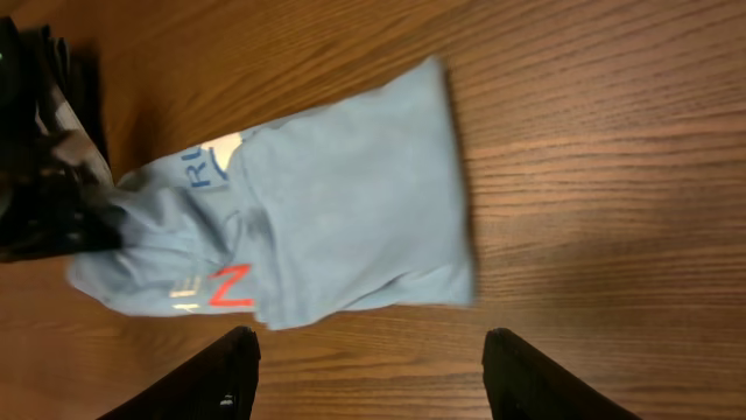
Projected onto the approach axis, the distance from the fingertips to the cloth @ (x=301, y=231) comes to 9.2 inches.
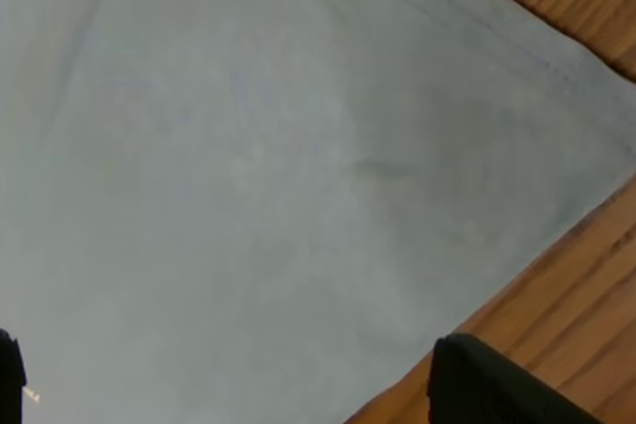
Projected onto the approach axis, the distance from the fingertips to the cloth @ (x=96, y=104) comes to 5.7 inches.
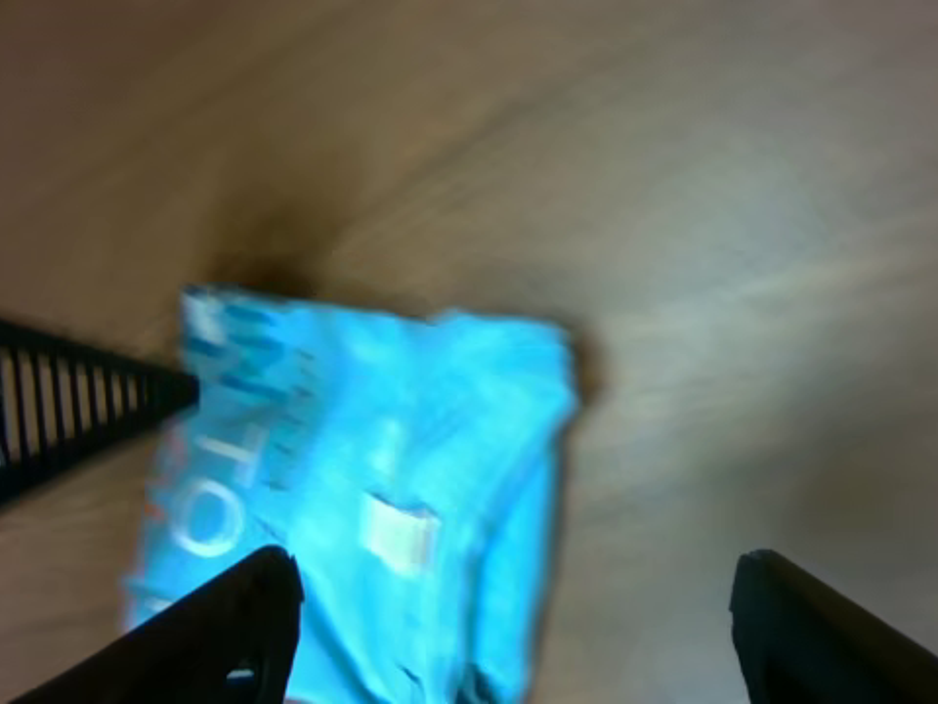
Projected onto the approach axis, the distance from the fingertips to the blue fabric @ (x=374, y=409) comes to 7.8 inches.
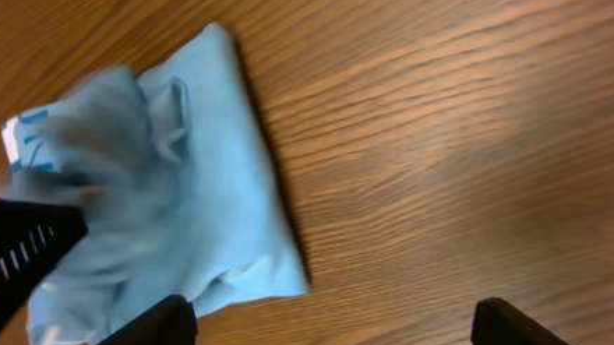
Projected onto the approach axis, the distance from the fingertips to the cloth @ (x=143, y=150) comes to 8.3 inches.
